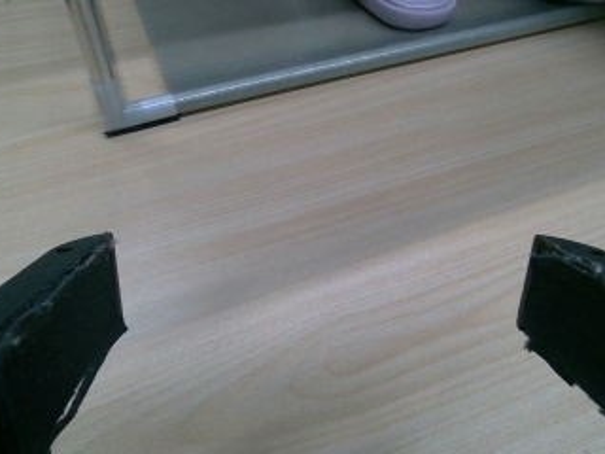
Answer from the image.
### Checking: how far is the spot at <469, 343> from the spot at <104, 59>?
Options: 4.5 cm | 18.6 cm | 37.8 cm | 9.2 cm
18.6 cm

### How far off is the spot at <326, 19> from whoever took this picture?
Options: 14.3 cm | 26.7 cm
26.7 cm

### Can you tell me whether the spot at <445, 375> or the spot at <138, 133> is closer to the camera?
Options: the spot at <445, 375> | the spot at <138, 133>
the spot at <445, 375>

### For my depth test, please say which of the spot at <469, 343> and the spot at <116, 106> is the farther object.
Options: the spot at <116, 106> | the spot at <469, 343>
the spot at <116, 106>

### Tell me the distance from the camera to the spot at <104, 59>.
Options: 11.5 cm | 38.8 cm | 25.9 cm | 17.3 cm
17.3 cm

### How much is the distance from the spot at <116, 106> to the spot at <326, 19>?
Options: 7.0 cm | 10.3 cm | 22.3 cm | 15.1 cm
15.1 cm

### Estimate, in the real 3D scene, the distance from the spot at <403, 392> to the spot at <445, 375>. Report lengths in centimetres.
1.6 cm

